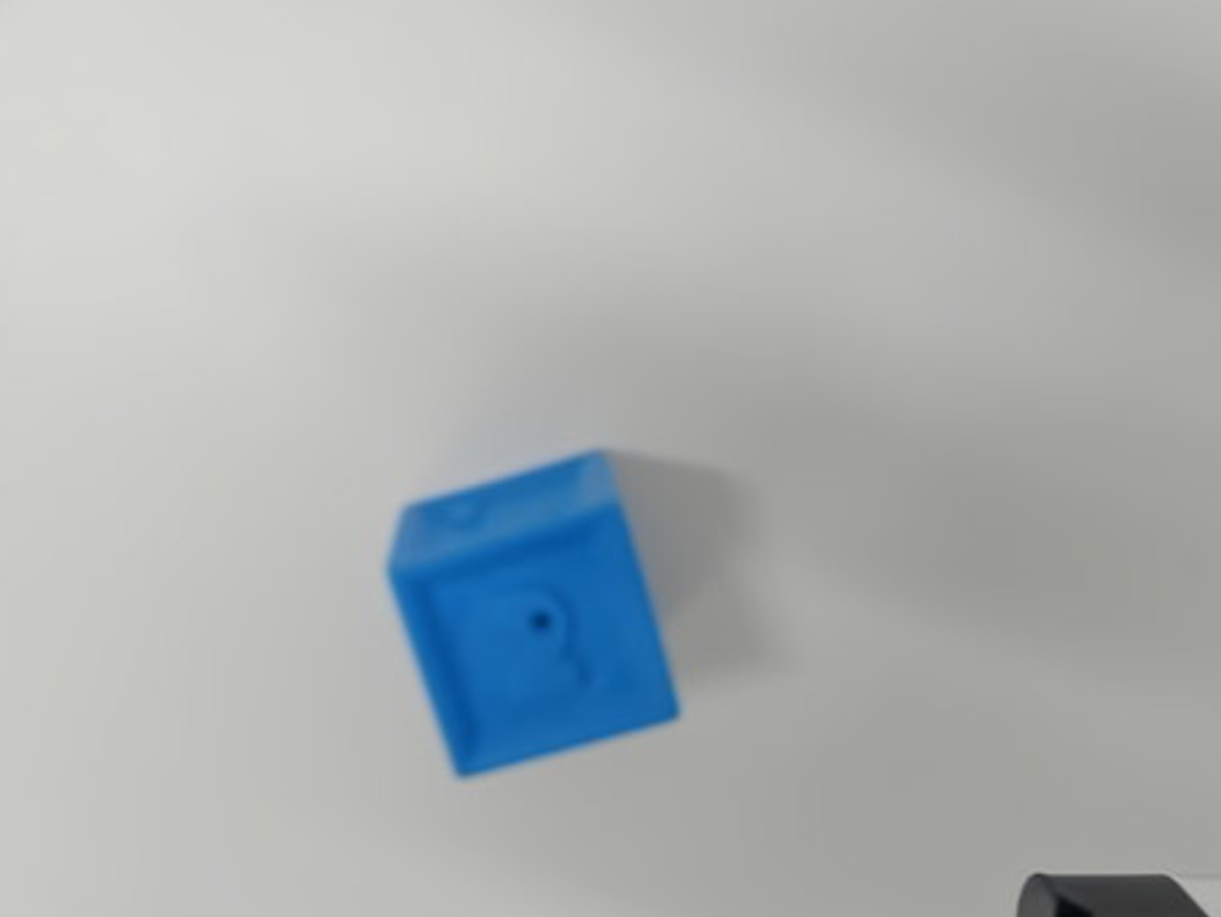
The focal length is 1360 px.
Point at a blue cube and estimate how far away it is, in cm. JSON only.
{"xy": [520, 587], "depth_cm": 30.2}
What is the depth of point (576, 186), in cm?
32.3
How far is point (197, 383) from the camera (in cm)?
33.6
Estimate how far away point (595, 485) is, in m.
0.313
